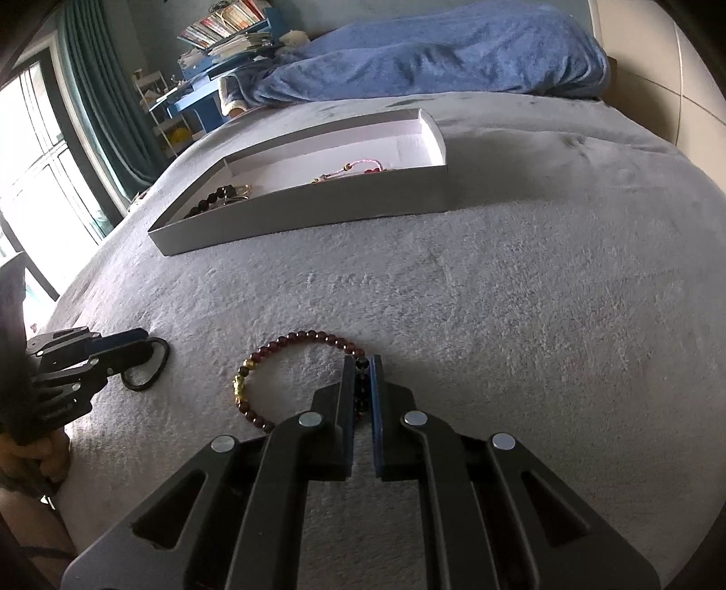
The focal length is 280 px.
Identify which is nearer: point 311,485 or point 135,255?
point 311,485

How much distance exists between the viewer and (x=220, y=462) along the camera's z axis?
56 millimetres

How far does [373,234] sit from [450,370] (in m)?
0.11

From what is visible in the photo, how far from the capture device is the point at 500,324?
0.12 meters

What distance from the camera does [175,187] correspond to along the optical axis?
456 millimetres

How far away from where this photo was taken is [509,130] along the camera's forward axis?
29.7cm

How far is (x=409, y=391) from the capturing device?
0.10 metres

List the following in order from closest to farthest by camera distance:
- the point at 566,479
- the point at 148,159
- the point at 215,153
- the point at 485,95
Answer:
the point at 566,479 < the point at 485,95 < the point at 215,153 < the point at 148,159

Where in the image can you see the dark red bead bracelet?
(290, 341)

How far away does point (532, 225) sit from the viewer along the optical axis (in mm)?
157

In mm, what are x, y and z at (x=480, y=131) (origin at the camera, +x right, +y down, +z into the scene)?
(161, -222, 300)

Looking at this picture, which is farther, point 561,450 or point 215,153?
point 215,153

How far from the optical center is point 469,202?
187 mm

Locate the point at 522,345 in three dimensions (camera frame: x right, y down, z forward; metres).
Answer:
(0.073, 0.021, 0.108)

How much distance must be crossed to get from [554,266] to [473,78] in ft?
2.61

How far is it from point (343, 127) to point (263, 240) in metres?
0.20

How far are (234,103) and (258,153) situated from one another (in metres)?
0.77

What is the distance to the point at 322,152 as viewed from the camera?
322 millimetres
